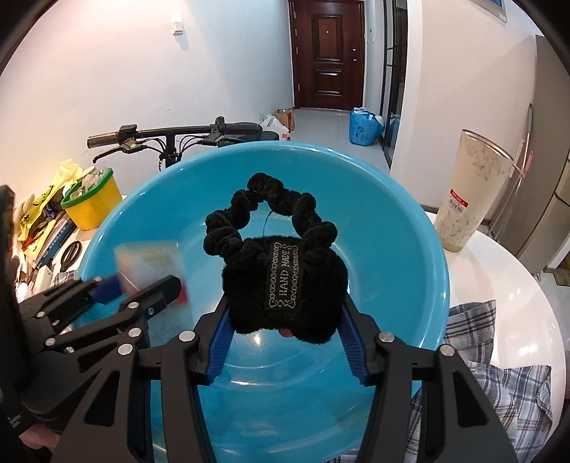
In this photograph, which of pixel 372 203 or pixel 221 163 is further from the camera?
pixel 221 163

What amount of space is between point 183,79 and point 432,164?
158.6 cm

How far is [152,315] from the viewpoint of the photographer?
112 mm

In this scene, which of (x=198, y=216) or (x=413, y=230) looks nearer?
(x=413, y=230)

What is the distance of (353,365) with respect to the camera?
74 millimetres

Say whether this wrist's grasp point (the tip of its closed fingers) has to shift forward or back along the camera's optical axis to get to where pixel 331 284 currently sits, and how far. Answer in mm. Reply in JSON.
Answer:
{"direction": "back", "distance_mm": 34}

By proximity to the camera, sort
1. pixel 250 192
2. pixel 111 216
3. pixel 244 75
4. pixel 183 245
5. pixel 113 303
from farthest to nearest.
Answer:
pixel 244 75
pixel 183 245
pixel 111 216
pixel 113 303
pixel 250 192

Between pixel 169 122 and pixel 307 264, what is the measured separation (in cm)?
114.4

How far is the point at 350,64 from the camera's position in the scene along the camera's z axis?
103.67 inches

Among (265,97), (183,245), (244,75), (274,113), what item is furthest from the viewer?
(274,113)

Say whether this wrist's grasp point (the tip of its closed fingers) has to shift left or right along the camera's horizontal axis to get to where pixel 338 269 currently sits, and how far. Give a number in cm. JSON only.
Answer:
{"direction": "right", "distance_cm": 2.4}

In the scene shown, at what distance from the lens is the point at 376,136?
7.092 feet

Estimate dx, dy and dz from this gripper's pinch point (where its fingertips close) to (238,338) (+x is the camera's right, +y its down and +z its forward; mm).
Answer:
(-47, 66, 74)

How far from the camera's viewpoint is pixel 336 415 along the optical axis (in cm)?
9.1

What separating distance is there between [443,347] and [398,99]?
2273 mm

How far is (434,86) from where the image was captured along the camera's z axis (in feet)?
2.58

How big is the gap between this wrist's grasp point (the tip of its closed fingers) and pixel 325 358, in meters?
0.10

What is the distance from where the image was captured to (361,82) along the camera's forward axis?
281.4cm

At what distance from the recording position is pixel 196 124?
1098mm

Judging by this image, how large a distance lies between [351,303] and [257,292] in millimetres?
44

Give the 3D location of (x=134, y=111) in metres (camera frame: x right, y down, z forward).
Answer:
(-0.630, -0.535, 0.647)

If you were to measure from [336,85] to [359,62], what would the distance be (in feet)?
1.99

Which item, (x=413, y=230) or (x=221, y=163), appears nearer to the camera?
(x=413, y=230)

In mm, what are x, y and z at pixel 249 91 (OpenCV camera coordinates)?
(-312, -1335, 1655)

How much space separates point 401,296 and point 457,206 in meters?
0.18

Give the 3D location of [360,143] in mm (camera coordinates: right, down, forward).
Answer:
(871, -1080, 2240)

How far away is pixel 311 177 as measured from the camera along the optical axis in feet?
0.89
